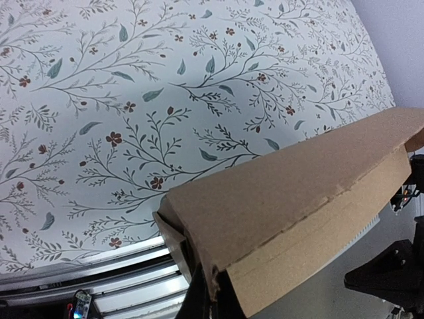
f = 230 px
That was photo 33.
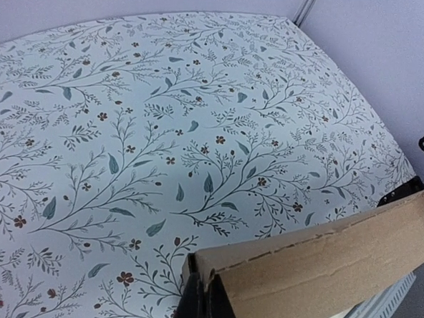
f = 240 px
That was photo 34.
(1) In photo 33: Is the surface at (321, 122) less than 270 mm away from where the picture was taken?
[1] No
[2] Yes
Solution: 1
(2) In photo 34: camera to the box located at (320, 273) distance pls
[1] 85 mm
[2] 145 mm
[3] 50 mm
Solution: 2
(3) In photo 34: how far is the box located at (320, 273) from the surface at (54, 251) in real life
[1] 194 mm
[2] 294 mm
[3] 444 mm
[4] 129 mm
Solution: 2
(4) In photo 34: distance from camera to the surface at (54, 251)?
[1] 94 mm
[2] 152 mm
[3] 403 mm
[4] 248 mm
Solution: 4
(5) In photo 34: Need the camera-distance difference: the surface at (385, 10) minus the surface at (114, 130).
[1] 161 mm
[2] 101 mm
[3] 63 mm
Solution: 1
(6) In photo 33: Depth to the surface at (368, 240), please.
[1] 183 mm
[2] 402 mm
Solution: 2
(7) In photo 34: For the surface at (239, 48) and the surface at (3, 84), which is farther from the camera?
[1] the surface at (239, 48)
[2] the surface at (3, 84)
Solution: 1
